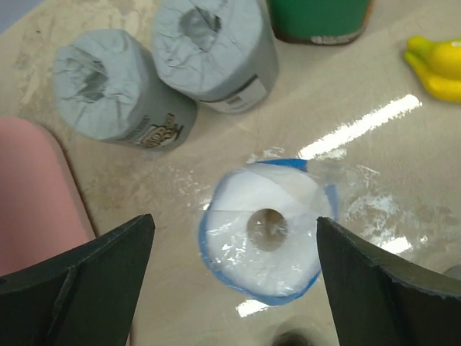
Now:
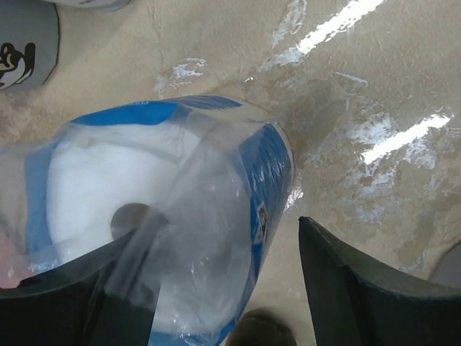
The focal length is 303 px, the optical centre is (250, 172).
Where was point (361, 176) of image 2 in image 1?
[374, 229]
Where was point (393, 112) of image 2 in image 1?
[394, 191]
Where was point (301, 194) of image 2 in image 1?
hidden
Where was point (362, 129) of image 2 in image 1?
[376, 200]
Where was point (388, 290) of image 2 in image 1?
on the gripper
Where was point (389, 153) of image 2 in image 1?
[391, 216]
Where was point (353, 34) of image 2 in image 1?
[372, 147]
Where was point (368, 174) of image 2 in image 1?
[378, 228]
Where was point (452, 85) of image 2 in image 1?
[426, 180]
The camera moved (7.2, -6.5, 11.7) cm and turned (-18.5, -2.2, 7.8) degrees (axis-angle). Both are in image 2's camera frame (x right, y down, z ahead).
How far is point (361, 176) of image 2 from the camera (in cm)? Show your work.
Same point in image 1: (374, 229)
Lens distortion: small
With the camera's turn undone = (374, 229) rotated by (18.5, 2.2, -7.8) degrees = (388, 112)
Parallax in y = 112 - 176 = -64 px
Pixels from centre = 112 - 172 = -60 px
Depth = (focal length * move down - pixels from centre * move ahead) / parallax = (303 * (-6.5) - (-60) * 11.7) / (-64) = (-1969.5 - (-702)) / (-64) = -1267.5 / (-64) = 19.8 cm
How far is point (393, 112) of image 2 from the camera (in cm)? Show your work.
Same point in image 1: (394, 191)
Lens distortion: small
With the camera's turn undone = (394, 191) rotated by (18.5, 2.2, -7.8) degrees = (410, 69)
Parallax in y = 69 - 112 = -43 px
Pixels from centre = 69 - 172 = -103 px
Depth = (focal length * move down - pixels from centre * move ahead) / parallax = (303 * (-6.5) - (-103) * 11.7) / (-43) = (-1969.5 - (-1205.1)) / (-43) = -764.4 / (-43) = 17.8 cm
